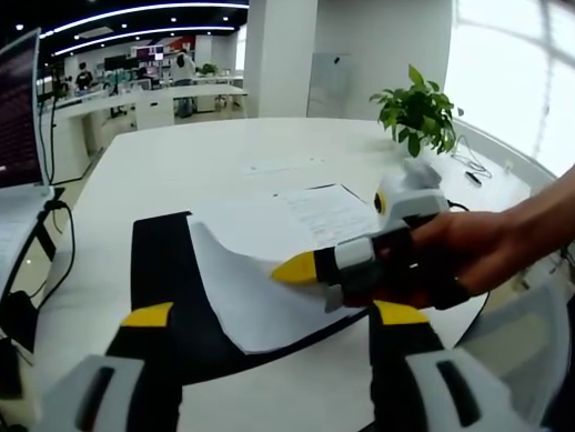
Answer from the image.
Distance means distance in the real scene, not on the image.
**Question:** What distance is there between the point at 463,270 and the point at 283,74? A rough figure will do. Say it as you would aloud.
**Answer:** Three hundred seven centimetres.

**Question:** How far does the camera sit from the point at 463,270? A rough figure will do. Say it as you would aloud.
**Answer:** Fifteen centimetres.

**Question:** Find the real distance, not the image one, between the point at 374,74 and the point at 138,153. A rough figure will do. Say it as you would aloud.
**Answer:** Two hundred ninety-four centimetres.

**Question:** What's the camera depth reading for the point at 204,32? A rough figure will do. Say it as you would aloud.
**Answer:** Five hundred thirty-four centimetres.

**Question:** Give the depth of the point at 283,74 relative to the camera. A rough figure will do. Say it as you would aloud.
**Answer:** Two hundred sixty centimetres.

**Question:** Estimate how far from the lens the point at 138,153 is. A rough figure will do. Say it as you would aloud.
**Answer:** Sixty-five centimetres.

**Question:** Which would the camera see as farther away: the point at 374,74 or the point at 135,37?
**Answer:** The point at 135,37.

